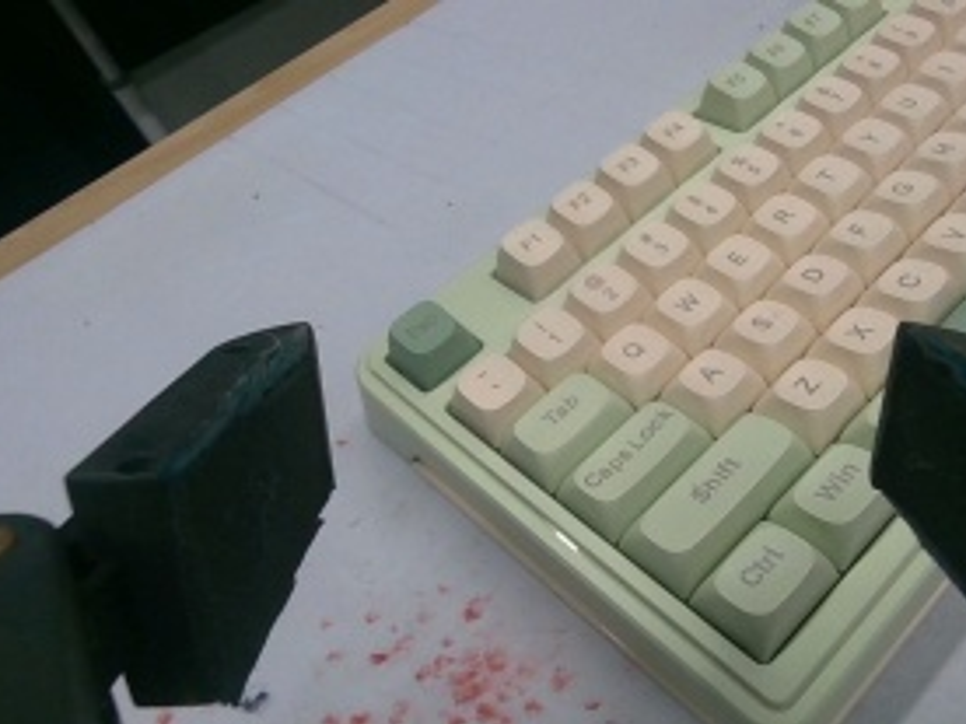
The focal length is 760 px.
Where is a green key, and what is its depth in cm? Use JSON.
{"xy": [729, 484], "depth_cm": 15.0}
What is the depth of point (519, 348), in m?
0.183
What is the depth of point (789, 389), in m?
0.160
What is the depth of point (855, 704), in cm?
14.7
